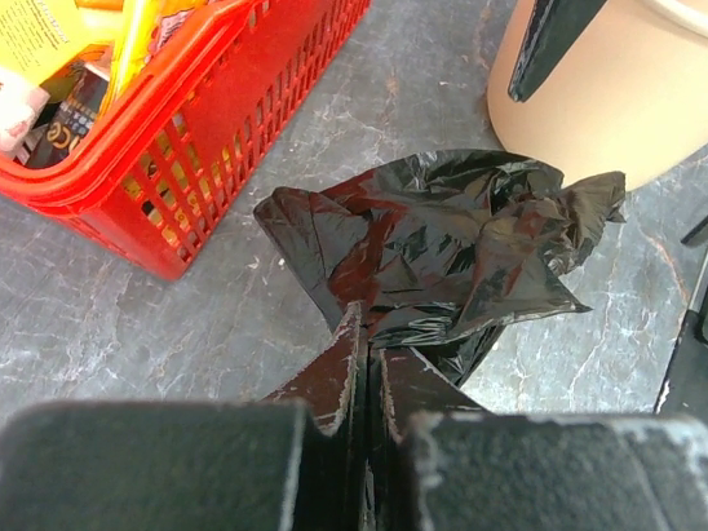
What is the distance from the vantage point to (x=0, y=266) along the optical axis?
440 mm

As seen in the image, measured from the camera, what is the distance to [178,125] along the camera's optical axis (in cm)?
29.3

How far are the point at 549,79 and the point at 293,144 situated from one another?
24.4 centimetres

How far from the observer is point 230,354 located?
16.90 inches

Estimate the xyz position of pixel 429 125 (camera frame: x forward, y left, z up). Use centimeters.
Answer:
(52.4, -7.9, 14.7)

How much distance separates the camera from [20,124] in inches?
14.14

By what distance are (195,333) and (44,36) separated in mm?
246

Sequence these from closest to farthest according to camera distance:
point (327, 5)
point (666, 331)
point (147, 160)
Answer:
point (147, 160) < point (327, 5) < point (666, 331)

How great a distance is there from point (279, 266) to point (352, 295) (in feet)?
0.92

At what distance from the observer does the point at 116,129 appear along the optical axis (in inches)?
8.61

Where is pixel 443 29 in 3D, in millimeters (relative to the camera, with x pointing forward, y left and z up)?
(572, -104, 274)

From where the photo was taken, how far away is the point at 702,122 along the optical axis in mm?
370

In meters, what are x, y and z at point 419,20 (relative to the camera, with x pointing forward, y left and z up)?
(0.573, -0.076, 0.285)

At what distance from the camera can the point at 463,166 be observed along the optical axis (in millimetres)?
255

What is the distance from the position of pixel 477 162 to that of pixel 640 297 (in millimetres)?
319

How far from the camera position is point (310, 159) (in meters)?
0.50

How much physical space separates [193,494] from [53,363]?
17.88 inches

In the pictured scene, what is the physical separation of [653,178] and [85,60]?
513mm

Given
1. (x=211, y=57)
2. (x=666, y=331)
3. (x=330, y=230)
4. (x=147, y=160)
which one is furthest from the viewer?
(x=666, y=331)

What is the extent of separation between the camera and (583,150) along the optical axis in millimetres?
432

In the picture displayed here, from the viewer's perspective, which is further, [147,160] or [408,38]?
[408,38]

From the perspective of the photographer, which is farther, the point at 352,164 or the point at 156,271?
the point at 352,164

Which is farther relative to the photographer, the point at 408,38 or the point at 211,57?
the point at 408,38
